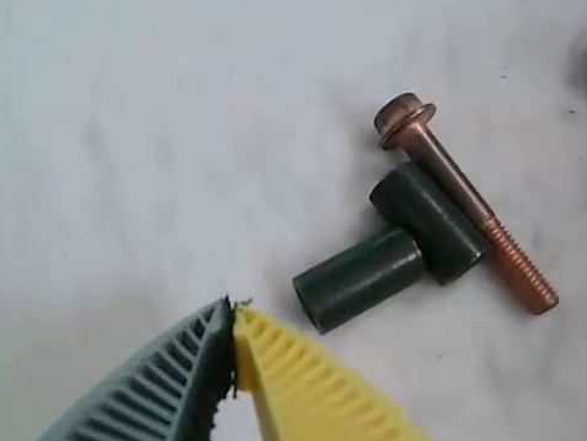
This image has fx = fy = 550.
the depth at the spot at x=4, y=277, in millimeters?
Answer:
182
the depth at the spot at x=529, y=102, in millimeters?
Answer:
194
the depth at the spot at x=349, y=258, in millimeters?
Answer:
167
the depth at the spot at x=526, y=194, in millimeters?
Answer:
183
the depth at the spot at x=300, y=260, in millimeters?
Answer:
180
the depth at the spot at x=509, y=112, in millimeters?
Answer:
193
